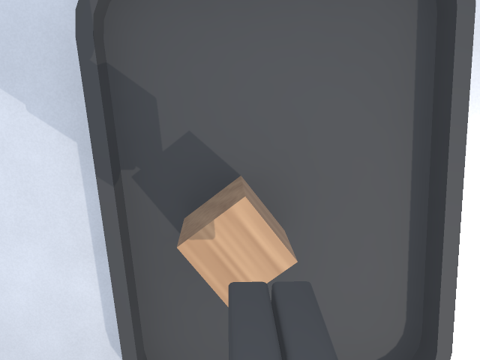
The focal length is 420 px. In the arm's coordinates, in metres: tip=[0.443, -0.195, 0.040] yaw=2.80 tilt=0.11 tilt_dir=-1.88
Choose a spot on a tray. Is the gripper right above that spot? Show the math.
Tray: pixel (303, 140)
Going straight down, the gripper lands at: (256, 261)
Gap right in the image: about 0.017 m
Gap up in the image: about 0.032 m
Image right, in the arm's axes = (cos(yaw), sin(yaw)) = (cos(2.80), sin(2.80)) = (-0.942, 0.335)
Image up, in the arm's axes = (-sin(yaw), cos(yaw)) = (-0.335, -0.942)
Move = gap right * image right + gap up * image up = 0.017 * (-0.942, 0.335) + 0.032 * (-0.335, -0.942) = (-0.027, -0.024) m
Target = tip + move = (0.443, -0.195) + (-0.027, -0.024) = (0.416, -0.219) m
Distance to move = sqrt((-0.027)^2 + (-0.024)^2) = 0.036 m
Lined up (within 0.02 m)? 0.036 >= 0.02, so no
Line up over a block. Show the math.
Block: pixel (235, 240)
Going straight down, the gripper lands at: (256, 261)
Gap right in the image: about -0.006 m
Gap up in the image: about 0.006 m
Image right, in the arm's axes = (cos(yaw), sin(yaw)) = (cos(2.80), sin(2.80)) = (-0.942, 0.335)
Image up, in the arm's axes = (-sin(yaw), cos(yaw)) = (-0.335, -0.942)
Move = gap right * image right + gap up * image up = -0.006 * (-0.942, 0.335) + 0.006 * (-0.335, -0.942) = (0.004, -0.008) m
Target = tip + move = (0.443, -0.195) + (0.004, -0.008) = (0.447, -0.203) m
Distance to move = sqrt(0.004^2 + (-0.008)^2) = 0.009 m
Lined up already (within 0.02 m)? 0.009 < 0.02, so yes
